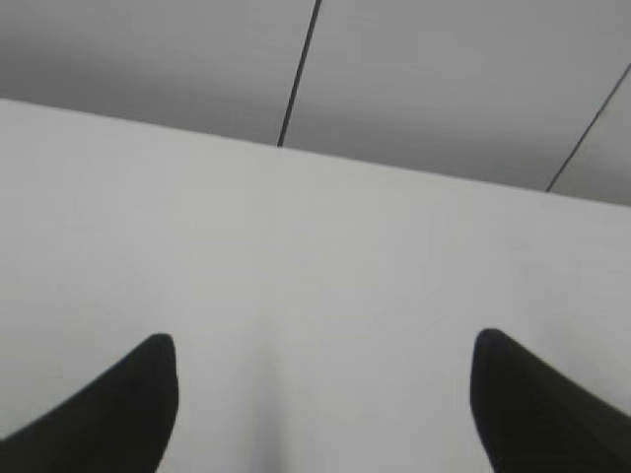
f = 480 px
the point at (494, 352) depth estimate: 11 cm
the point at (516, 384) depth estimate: 10 cm
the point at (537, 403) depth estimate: 9 cm
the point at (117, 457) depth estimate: 9 cm
